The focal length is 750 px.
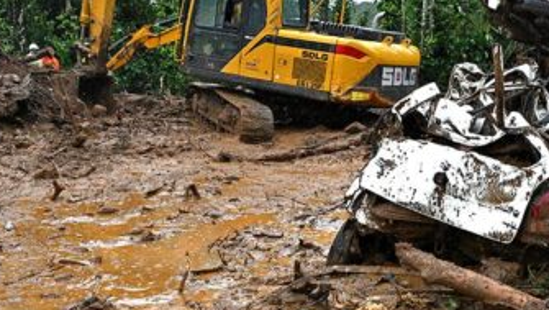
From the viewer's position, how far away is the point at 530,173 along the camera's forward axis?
14.4 ft

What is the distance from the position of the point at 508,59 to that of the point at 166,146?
530 cm

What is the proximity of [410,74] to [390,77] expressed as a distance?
0.75 m

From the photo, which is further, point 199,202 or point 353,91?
point 353,91

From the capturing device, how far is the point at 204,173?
9.61 meters

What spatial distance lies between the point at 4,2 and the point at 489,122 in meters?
22.8

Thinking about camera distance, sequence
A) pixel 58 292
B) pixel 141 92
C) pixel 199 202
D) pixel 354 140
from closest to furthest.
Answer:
pixel 58 292
pixel 199 202
pixel 354 140
pixel 141 92

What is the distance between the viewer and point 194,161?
1048cm

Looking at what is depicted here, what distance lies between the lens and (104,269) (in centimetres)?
601

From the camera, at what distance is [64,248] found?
658 cm

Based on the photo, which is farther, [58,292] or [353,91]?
[353,91]

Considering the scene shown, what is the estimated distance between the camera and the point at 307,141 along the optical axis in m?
12.2

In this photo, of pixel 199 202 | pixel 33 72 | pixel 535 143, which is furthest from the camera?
pixel 33 72

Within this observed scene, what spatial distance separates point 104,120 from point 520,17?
9055 millimetres

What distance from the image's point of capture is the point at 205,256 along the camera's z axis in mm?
6263

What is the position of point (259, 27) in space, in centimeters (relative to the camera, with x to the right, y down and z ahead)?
(-22, -208, 1234)

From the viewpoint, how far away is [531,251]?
4.62 metres

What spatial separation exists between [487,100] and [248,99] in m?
7.54

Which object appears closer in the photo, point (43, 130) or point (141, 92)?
point (43, 130)

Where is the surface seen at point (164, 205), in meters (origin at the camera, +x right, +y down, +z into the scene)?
(-1.13, 0.54, 8.00)

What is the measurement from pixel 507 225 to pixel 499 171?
0.36 meters

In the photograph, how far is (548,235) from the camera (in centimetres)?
432

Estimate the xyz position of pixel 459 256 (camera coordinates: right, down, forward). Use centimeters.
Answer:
(125, 69, 493)
